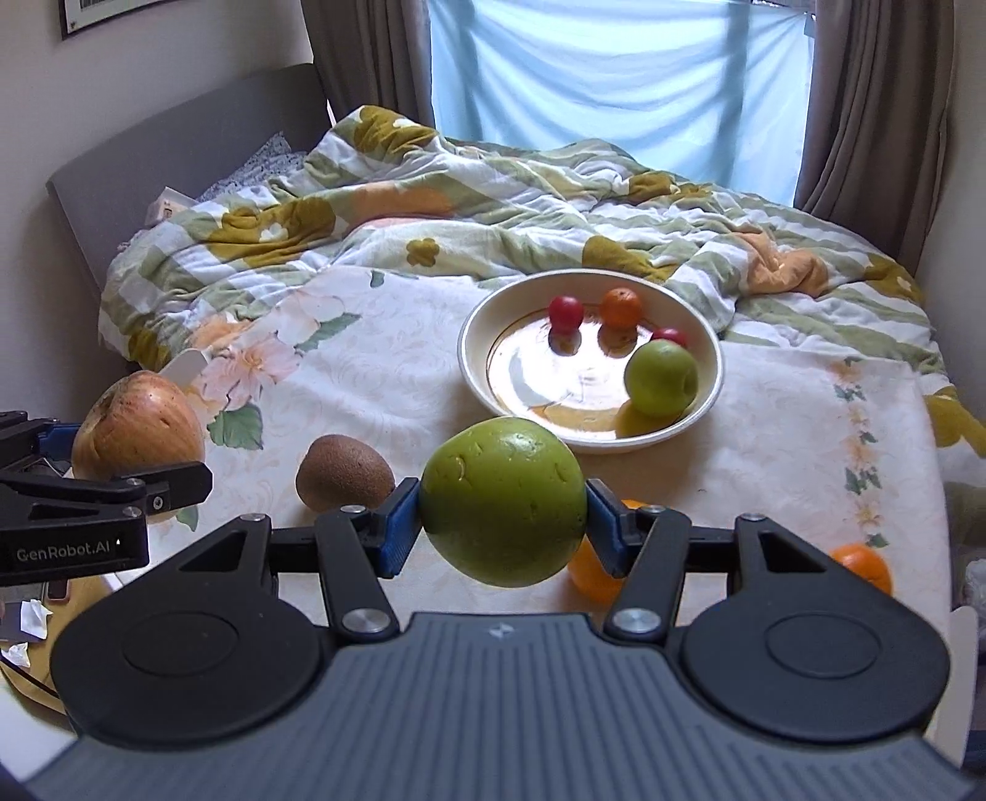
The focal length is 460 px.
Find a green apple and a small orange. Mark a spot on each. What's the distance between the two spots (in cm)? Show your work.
Green apple: at (501, 501), depth ≈ 11.6 cm
Small orange: at (621, 310), depth ≈ 36.3 cm
Gap in the image plane ≈ 13.2 cm
Depth gap = 36.3 − 11.6 = 24.7 cm
Straight-line distance = √(gap in the image plane² + depth gap²) = √(13.2² + 24.7²) = 28.0 cm
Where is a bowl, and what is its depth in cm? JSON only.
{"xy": [542, 376], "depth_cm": 34.1}
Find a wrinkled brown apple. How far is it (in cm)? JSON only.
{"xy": [142, 424], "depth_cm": 13.4}
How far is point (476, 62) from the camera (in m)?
1.332
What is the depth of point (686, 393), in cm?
27.9
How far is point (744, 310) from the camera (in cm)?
71.4
